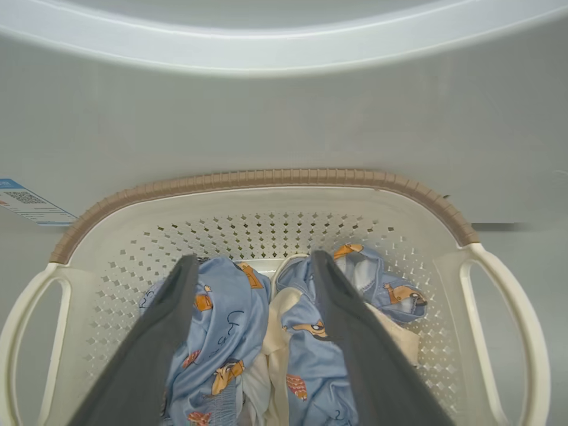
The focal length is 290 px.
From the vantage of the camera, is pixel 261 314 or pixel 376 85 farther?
pixel 261 314

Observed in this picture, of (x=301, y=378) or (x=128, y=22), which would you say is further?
(x=301, y=378)

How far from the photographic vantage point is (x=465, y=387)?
0.20m

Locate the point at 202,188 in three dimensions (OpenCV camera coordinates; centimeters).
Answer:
(-5.9, -1.8, 20.8)

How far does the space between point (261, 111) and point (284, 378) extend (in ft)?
0.67

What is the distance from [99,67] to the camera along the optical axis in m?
0.13

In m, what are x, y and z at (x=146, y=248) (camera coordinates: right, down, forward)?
(-0.127, 0.033, 0.257)

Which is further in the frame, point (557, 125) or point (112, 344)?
point (112, 344)

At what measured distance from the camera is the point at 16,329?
0.477 feet

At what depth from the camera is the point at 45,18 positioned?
117 mm

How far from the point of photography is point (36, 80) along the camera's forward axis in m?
0.13

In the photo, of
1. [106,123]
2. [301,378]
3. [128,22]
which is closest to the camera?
[128,22]

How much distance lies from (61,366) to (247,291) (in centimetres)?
14.8

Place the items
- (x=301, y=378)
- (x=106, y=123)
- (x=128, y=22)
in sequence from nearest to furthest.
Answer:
1. (x=128, y=22)
2. (x=106, y=123)
3. (x=301, y=378)

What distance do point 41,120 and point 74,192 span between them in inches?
3.78

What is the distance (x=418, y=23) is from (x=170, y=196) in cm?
17.5

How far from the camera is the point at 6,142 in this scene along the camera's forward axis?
0.17 metres

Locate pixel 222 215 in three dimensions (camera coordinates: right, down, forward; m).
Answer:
(-0.051, 0.002, 0.242)

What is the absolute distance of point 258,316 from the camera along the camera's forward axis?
250 mm

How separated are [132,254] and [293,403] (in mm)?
187

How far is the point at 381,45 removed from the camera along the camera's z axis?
0.452 feet

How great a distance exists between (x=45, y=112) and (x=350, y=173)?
0.20m

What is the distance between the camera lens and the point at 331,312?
0.280 feet
